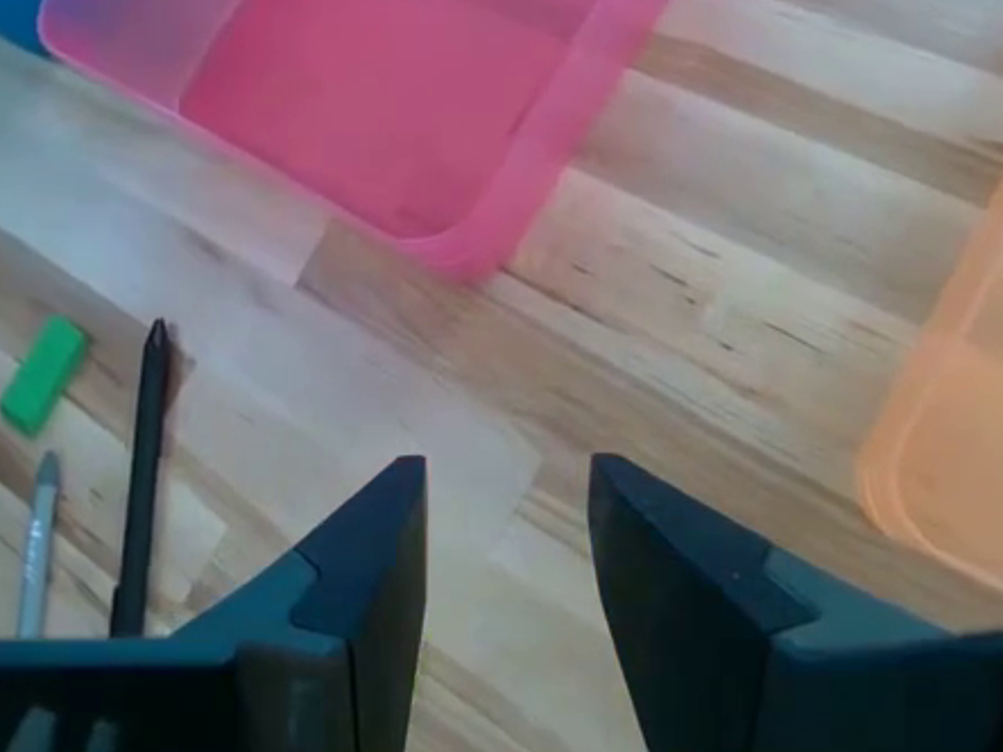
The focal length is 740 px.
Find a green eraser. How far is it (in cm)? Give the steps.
Location: (57, 354)
Opposite edges: (14, 425), (74, 324)
Apparent size = √((74 − 14)² + (425 − 324)²) = 117 px
Physical size ≈ 4.8 cm
Depth = focal length × physical size ÷ apparent size = 740 × 4.8 ÷ 117 = 30.4 cm
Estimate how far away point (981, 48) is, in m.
0.243
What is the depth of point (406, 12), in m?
0.302
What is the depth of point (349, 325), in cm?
28.0
